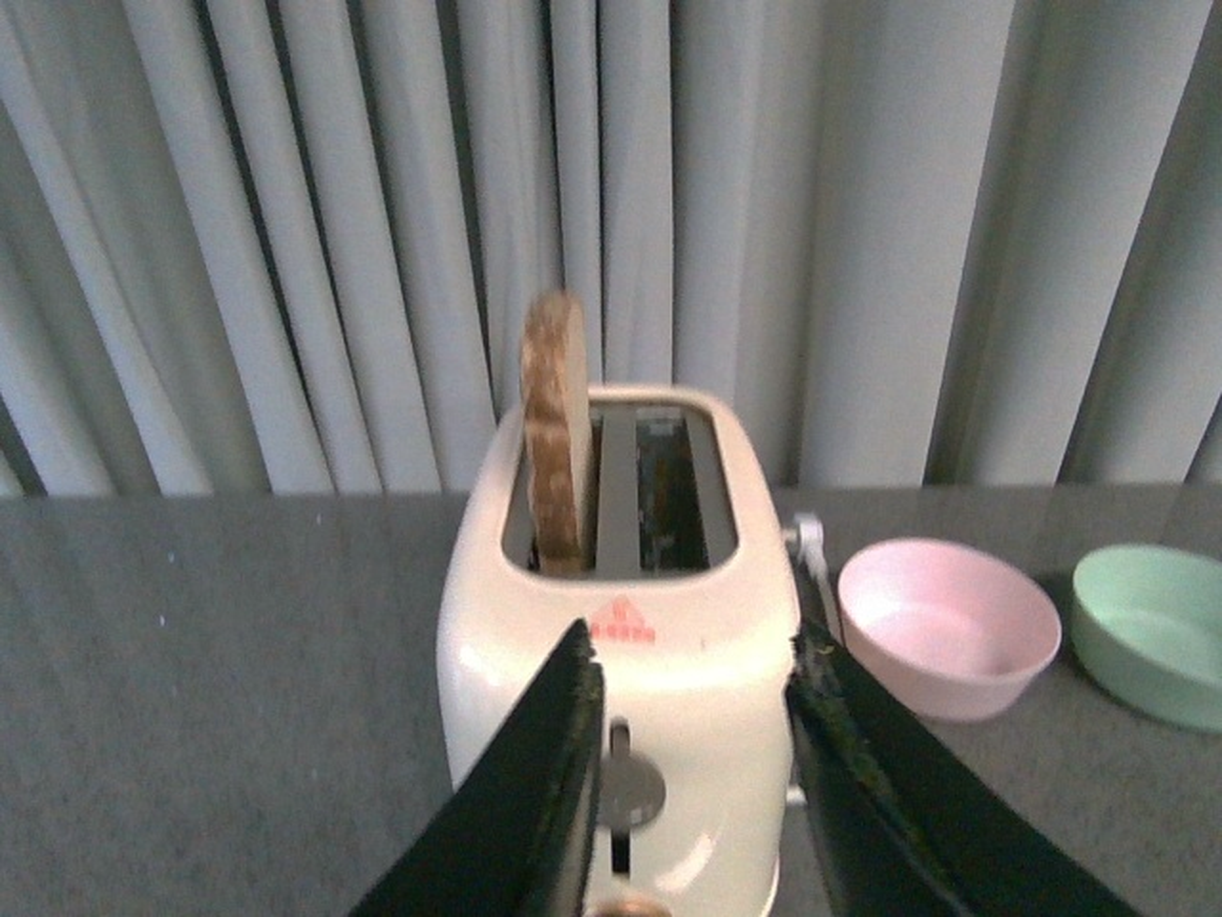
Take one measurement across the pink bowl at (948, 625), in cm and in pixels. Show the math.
Actual size ≈ 11.5 cm
Opposite edges: (866, 548), (1020, 691)
Size in the image = √((1020 - 866)² + (691 - 548)²) = 210 px
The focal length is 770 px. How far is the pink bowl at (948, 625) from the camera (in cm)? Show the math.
Distance from the camera = focal length · actual size / size in the image = 770 · 11.5 / 210 = 42.2 cm
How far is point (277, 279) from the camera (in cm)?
53.4
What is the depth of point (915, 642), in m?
0.456
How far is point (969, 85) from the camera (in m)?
0.446
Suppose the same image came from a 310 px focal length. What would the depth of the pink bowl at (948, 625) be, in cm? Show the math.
Distance from the camera = focal length · actual size / size in the image = 310 · 11.5 / 210 = 17.0 cm
